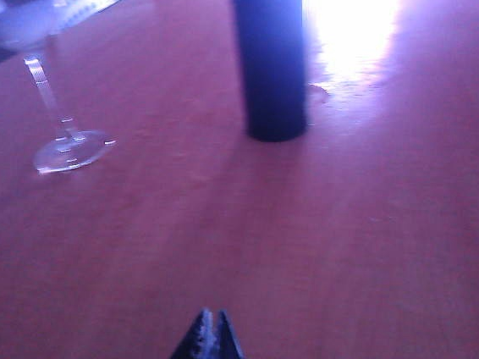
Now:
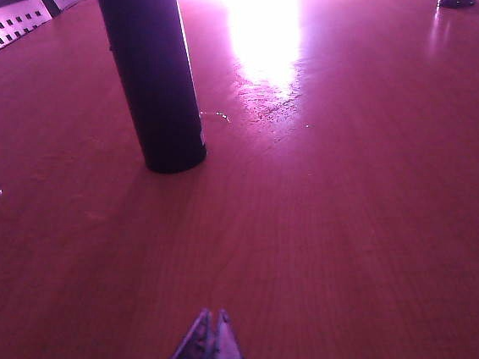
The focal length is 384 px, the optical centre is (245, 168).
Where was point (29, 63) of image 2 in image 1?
[130, 24]
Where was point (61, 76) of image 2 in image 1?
[160, 38]
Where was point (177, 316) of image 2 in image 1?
[282, 286]
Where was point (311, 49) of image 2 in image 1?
[424, 20]
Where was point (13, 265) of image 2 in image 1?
[122, 214]
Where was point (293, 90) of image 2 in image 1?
[402, 63]
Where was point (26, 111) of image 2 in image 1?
[130, 69]
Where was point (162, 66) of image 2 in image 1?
[279, 28]
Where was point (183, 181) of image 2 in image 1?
[283, 151]
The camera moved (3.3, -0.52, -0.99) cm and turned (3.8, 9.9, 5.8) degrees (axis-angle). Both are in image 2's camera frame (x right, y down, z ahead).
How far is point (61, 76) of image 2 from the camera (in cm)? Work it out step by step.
Match in image 1: (160, 38)
Lens distortion: small
Without the rotation = (160, 38) rotated by (-3.8, -9.9, -5.8) degrees = (77, 72)
Parallax in x = 77 - 61 = 16 px
Pixels from centre = 77 - 245 = -168 px
Depth = (focal length * move right - pixels from centre * move ahead) / parallax = (384 * 3.3 - (-168) * (-0.99)) / 16 = (1267.2 - 166.32) / 16 = 1100.88 / 16 = 68.8 cm
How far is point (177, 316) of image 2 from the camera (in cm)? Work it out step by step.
Match in image 1: (282, 286)
Lens distortion: small
Without the rotation = (282, 286) rotated by (-3.8, -9.9, -5.8) degrees = (229, 313)
Parallax in x = 229 - 177 = 52 px
Pixels from centre = 229 - 245 = -16 px
Depth = (focal length * move right - pixels from centre * move ahead) / parallax = (384 * 3.3 - (-16) * (-0.99)) / 52 = (1267.2 - 15.84) / 52 = 1251.36 / 52 = 24.1 cm
